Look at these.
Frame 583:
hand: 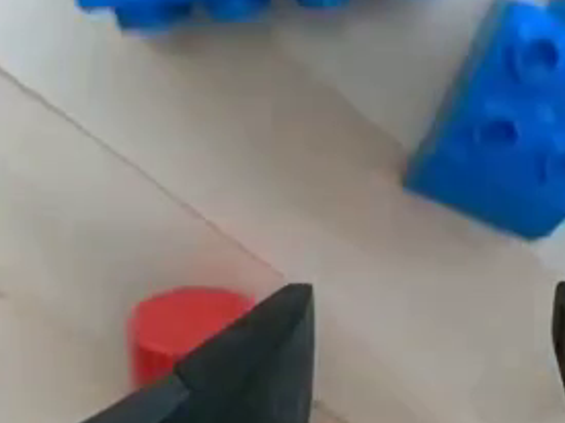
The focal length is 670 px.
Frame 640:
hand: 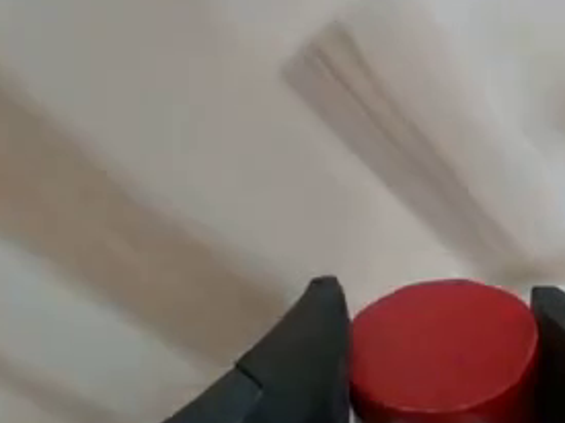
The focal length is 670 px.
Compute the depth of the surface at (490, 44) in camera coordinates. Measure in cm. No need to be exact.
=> about 19 centimeters
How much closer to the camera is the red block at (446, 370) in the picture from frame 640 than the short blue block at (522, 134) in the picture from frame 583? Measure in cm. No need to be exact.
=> 4 centimeters
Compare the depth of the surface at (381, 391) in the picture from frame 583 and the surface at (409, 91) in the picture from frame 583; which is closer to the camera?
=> the surface at (409, 91) in the picture from frame 583
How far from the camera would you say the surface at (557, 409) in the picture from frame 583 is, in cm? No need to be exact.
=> about 18 centimeters
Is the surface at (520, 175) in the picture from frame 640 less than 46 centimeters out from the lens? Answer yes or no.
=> yes
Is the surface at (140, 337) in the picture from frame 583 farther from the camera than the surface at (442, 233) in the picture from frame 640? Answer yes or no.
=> no
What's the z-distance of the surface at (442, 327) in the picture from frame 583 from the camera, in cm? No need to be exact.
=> about 17 centimeters
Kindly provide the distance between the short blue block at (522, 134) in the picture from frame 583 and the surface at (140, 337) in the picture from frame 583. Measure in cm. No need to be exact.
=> about 10 centimeters
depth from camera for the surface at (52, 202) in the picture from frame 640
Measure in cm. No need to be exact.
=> about 20 centimeters
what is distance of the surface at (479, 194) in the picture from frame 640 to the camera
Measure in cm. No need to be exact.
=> about 22 centimeters
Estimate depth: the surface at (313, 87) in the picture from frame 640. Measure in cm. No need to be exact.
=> about 19 centimeters
